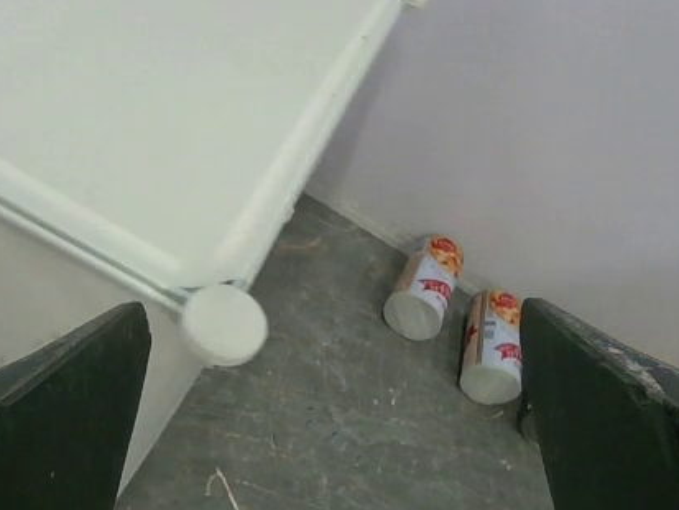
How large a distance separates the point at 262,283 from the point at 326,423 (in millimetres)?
163

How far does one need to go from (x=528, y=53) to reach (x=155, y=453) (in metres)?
0.510

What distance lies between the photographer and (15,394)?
9.2cm

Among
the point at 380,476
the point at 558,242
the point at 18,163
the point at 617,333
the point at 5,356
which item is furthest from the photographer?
the point at 617,333

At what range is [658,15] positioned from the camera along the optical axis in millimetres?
578

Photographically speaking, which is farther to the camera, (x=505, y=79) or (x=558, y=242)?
(x=558, y=242)

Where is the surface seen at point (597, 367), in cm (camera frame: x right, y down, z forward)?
(4.2, 1.8, 10.4)

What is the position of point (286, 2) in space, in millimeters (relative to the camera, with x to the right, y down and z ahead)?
(-37, -177, 443)

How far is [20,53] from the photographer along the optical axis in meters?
0.301

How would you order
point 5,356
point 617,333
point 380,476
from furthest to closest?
1. point 617,333
2. point 380,476
3. point 5,356

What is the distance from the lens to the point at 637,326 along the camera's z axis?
81.7cm

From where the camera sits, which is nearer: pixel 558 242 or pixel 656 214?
pixel 656 214

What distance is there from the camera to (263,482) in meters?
0.567

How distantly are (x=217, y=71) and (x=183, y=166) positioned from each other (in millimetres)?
84

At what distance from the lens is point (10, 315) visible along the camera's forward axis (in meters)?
0.307

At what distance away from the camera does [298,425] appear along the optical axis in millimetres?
615

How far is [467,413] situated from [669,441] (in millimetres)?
664

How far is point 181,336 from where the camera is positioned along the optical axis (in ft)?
0.866

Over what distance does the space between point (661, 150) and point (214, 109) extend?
1.685 ft

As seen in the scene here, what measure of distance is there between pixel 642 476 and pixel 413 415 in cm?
61.2

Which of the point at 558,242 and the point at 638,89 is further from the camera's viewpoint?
the point at 558,242

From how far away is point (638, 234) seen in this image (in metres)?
0.730

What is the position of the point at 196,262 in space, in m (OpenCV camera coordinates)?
(-0.062, 0.003, 0.277)
